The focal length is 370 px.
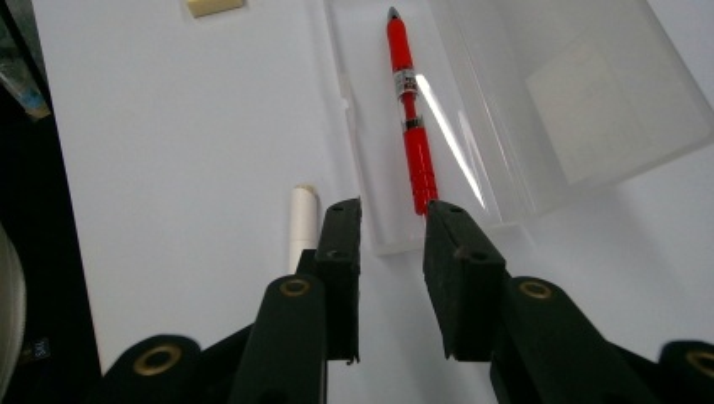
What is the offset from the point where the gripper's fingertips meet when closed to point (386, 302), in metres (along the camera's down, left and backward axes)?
(0.040, -0.005, -0.059)

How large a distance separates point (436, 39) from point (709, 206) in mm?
171

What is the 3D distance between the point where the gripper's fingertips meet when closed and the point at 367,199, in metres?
0.077

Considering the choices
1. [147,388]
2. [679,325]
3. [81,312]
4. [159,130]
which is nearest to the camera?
[147,388]

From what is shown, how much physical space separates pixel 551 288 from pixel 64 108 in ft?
0.841

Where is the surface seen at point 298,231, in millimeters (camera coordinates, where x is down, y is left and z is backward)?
(14, 27, -173)

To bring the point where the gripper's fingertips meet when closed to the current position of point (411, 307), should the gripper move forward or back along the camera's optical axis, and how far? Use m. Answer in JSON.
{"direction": "forward", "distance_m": 0.058}

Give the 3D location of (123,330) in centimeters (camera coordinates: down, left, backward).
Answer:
(5.9, 10.7, -16.7)

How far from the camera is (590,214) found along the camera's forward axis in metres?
0.186

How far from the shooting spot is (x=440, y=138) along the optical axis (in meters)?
0.201

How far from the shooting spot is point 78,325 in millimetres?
272

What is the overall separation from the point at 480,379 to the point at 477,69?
0.549 ft

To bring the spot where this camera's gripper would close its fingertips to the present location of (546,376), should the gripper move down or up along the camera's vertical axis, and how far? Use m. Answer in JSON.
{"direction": "down", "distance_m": 0.018}

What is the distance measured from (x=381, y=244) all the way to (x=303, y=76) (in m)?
0.110

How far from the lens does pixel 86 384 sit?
0.848ft

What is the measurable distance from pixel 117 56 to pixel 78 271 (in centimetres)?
17.2

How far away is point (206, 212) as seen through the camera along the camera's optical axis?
0.612ft

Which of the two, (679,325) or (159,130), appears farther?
(159,130)

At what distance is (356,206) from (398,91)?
0.393 ft

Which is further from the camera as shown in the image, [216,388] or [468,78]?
[468,78]

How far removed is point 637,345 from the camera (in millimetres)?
165

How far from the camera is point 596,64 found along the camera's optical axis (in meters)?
0.139

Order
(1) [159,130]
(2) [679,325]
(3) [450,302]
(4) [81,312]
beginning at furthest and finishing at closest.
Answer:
1. (4) [81,312]
2. (1) [159,130]
3. (2) [679,325]
4. (3) [450,302]

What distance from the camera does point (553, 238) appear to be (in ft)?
0.596

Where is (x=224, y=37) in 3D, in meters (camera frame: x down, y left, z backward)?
(-0.101, 0.081, -0.225)

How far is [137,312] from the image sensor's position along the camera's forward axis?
170 mm

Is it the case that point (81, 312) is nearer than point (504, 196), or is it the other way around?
point (504, 196)
